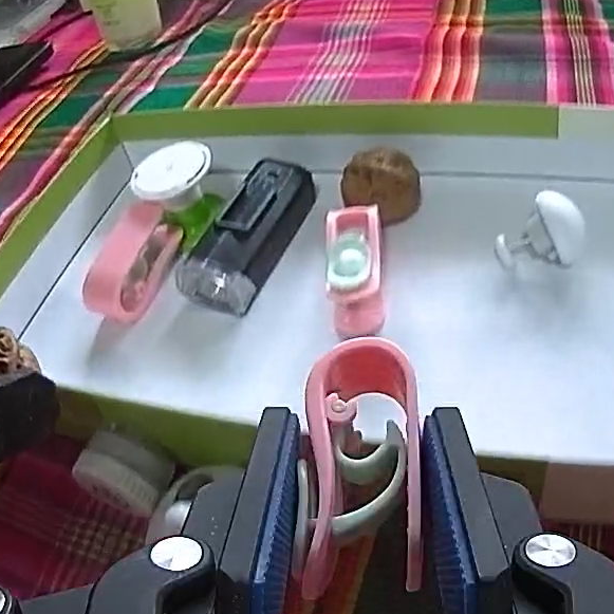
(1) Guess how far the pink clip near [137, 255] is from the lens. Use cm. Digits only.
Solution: 23.1
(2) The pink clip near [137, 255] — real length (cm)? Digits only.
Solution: 4.6
